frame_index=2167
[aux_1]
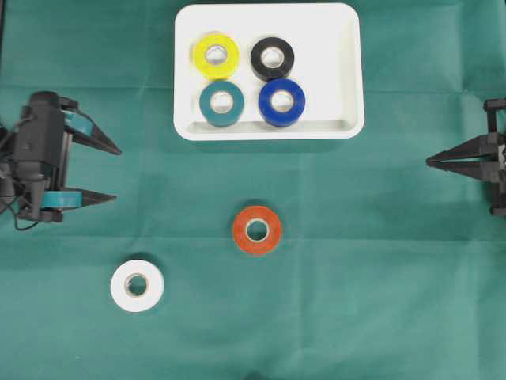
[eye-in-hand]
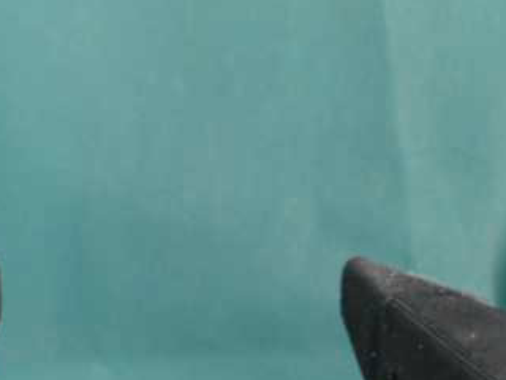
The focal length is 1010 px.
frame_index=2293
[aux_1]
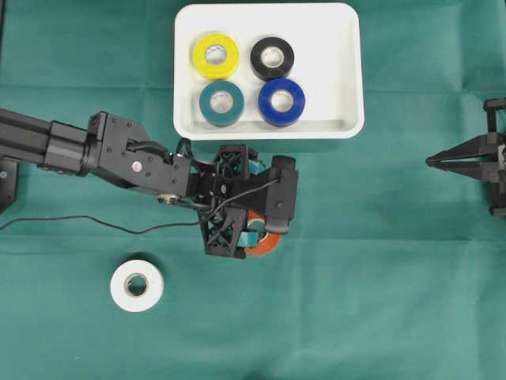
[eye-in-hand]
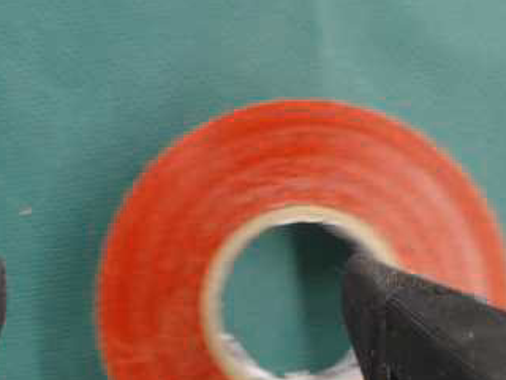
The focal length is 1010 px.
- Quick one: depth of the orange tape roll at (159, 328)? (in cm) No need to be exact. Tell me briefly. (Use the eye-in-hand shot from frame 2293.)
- Roughly 19 cm from the viewpoint.
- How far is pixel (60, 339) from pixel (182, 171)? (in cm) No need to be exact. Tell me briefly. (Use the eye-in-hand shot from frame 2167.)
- Estimated: 6 cm.
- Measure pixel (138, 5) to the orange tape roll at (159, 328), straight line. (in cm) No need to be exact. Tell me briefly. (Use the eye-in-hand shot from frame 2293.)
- Close to 7 cm.
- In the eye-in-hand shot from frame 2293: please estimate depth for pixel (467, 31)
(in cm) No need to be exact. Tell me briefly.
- Around 21 cm.
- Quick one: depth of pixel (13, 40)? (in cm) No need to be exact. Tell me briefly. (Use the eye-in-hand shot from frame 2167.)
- Estimated at 31 cm.
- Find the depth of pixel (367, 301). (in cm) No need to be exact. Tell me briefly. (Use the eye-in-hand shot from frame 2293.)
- Somewhere near 15 cm.
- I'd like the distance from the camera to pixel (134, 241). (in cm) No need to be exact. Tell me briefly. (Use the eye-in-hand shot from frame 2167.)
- Roughly 29 cm from the viewpoint.
